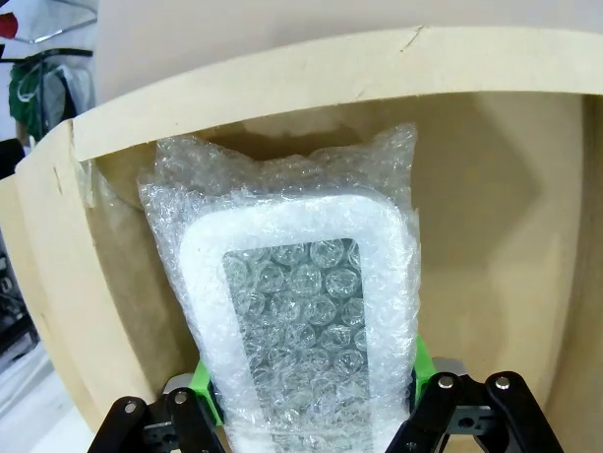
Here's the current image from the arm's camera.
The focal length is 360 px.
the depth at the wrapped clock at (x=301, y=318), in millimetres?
102 millimetres from the camera.

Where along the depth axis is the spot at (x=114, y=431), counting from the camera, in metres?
Depth: 0.081 metres.

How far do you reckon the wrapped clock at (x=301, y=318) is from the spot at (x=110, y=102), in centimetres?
Roughly 8.0 centimetres in a straight line.

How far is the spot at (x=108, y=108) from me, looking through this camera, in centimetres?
Close to 7.9 centimetres.

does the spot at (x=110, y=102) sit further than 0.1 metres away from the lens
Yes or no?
no

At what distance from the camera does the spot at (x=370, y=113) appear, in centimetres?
14.7 centimetres, roughly.

